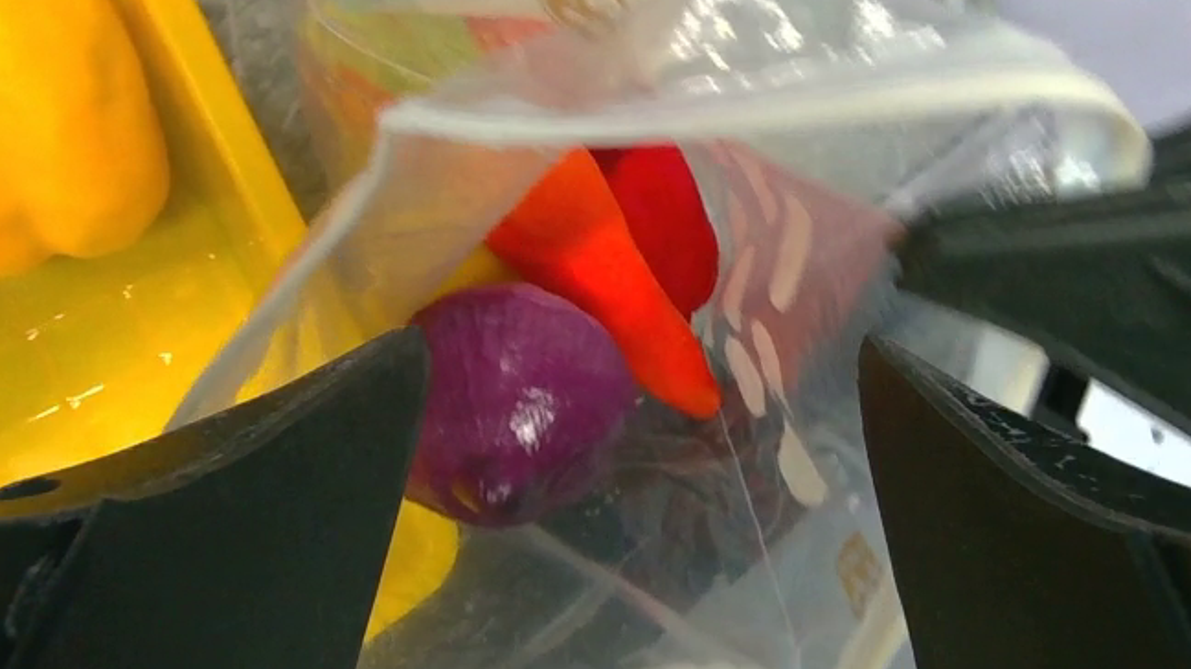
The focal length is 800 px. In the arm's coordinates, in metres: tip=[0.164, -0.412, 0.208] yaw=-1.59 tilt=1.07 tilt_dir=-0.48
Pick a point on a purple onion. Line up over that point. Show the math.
Purple onion: at (511, 397)
Where the gripper would land: (481, 326)
Offset right in the image ≈ 0.003 m
Offset up in the image ≈ -0.017 m
Image right, in the arm's axes = (cos(yaw), sin(yaw)) = (cos(-1.59), sin(-1.59)) = (-0.019, -1.000)
Image up, in the arm's axes = (-sin(yaw), cos(yaw)) = (1.000, -0.019)
Move = offset right × image right + offset up × image up = 0.003 × (-0.019, -1.000) + (-0.017) × (1.000, -0.019) = (-0.017, -0.003) m
New position = tip + move = (0.164, -0.412) + (-0.017, -0.003) = (0.147, -0.415) m
Distance to move = √((-0.017)² + (-0.003)²) = 0.017 m
Lined up before moving (within 0.02 m)? 0.017 < 0.02, so yes
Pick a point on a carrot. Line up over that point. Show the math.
Carrot: at (603, 271)
Where the gripper would land: (481, 326)
Offset right in the image ≈ 0.038 m
Offset up in the image ≈ 0.015 m
Image right, in the arm's axes = (cos(yaw), sin(yaw)) = (cos(-1.59), sin(-1.59)) = (-0.019, -1.000)
Image up, in the arm's axes = (-sin(yaw), cos(yaw)) = (1.000, -0.019)
Move = offset right × image right + offset up × image up = 0.038 × (-0.019, -1.000) + 0.015 × (1.000, -0.019) = (0.014, -0.038) m
New position = tip + move = (0.164, -0.412) + (0.014, -0.038) = (0.178, -0.450) m
Distance to move = √(0.014² + (-0.038)²) = 0.040 m
Lined up before moving (within 0.02 m)? 0.040 ≥ 0.02, so no
